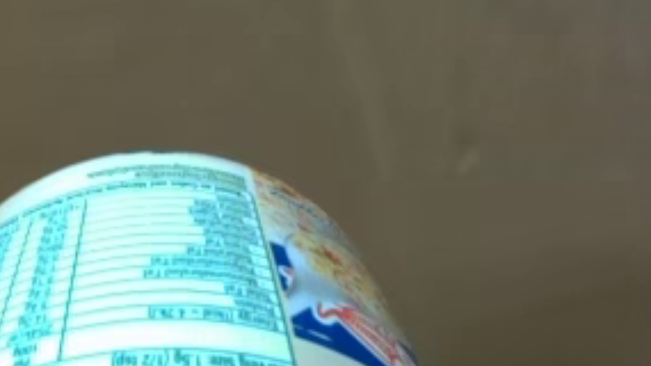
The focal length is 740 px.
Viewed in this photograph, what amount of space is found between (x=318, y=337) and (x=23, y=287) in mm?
32

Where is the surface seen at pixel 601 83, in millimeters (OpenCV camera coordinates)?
(99, -37, 295)

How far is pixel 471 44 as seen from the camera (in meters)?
0.302

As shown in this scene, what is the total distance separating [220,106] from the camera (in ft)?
1.184

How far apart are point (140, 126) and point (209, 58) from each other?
68 mm

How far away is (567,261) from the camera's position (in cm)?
34.9

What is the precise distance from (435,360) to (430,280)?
0.187ft

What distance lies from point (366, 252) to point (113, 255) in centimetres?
31.0

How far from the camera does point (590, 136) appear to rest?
0.309 metres

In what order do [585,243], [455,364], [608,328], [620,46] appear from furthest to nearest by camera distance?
1. [455,364]
2. [608,328]
3. [585,243]
4. [620,46]

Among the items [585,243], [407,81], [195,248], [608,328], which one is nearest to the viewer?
[195,248]

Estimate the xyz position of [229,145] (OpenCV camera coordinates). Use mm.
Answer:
(-49, -19, 374)

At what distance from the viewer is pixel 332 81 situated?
33.2cm

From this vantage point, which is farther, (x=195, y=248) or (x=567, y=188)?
(x=567, y=188)

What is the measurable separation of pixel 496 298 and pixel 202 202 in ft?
0.998

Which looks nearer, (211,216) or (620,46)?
(211,216)

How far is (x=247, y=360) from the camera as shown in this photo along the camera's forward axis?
7.1 centimetres

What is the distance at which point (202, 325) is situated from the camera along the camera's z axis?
73mm

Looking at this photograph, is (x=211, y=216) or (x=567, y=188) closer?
(x=211, y=216)

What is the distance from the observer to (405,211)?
0.362 m

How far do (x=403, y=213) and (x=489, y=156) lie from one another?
5.4 cm

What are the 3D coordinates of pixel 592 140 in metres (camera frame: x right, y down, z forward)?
(0.101, -0.017, 0.310)

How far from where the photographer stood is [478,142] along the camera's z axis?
0.327 meters
